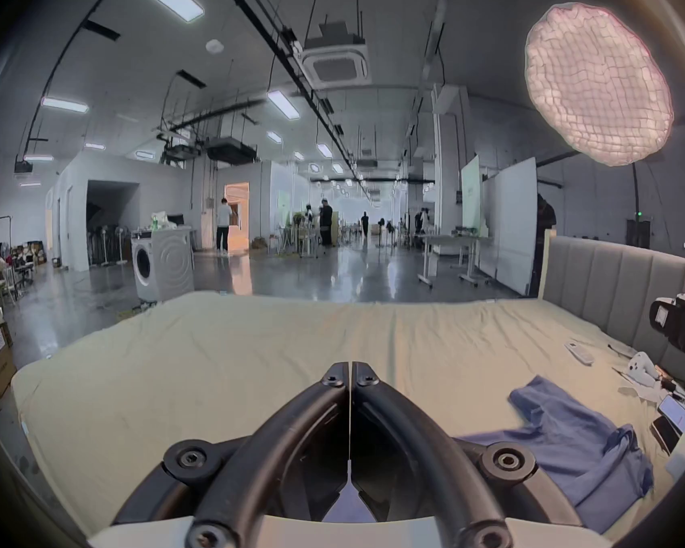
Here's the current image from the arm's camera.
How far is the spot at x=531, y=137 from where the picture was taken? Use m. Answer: 5.13 m or so.
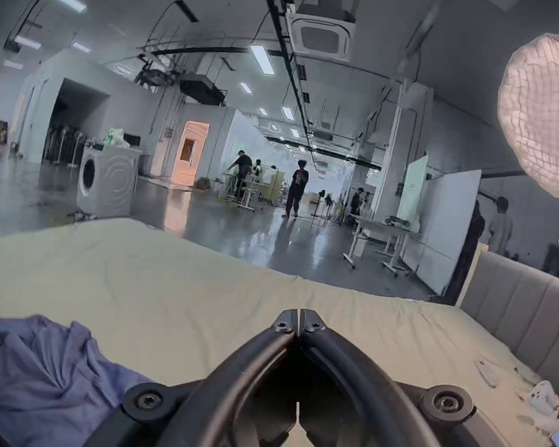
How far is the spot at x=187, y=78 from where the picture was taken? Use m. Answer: 5.38 m or so.
